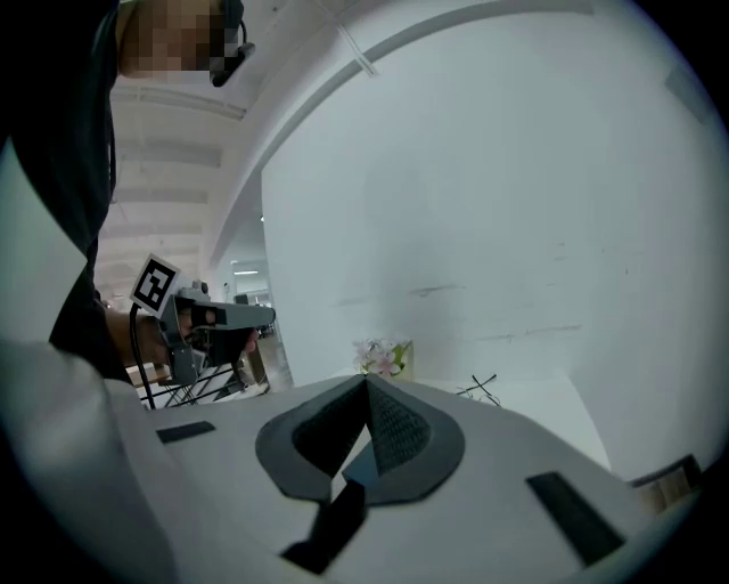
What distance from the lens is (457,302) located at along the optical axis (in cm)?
44.7

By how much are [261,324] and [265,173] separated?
140.7cm

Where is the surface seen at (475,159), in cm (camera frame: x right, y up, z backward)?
(30.0, 36.2, -35.9)

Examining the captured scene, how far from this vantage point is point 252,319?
19.4 cm

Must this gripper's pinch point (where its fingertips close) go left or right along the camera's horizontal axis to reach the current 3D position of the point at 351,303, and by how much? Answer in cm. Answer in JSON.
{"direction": "left", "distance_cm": 5.5}

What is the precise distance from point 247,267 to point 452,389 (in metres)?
5.28

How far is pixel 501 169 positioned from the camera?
326mm

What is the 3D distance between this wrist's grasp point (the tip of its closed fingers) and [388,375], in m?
0.34

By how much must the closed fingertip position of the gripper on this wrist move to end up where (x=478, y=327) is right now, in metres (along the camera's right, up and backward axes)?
(0.314, -0.051, -0.311)

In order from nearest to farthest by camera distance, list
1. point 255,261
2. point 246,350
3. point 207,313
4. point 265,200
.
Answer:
point 207,313 < point 246,350 < point 265,200 < point 255,261

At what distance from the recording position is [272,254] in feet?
3.42

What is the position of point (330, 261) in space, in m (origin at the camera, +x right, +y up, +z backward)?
(-0.155, 0.121, -0.720)

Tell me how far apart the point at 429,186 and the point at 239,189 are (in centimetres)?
173.0

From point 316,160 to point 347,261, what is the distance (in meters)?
0.56

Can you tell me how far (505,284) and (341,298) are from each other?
0.57 metres

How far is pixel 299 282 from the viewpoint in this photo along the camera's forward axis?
2.906 ft

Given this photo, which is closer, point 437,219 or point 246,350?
point 246,350

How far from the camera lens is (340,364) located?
77.3 centimetres

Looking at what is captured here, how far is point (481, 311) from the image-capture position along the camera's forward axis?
16.18 inches

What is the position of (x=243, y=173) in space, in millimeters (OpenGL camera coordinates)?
(-1143, 1072, -1200)

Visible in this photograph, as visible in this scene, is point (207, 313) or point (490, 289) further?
point (490, 289)

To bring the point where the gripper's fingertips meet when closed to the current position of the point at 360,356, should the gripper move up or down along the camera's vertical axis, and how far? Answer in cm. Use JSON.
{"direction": "down", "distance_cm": 13.9}

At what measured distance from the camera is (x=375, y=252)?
58.7cm

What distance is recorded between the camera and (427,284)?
493 millimetres

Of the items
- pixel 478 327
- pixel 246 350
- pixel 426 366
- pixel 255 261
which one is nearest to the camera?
pixel 246 350

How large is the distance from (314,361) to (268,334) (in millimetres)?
5268
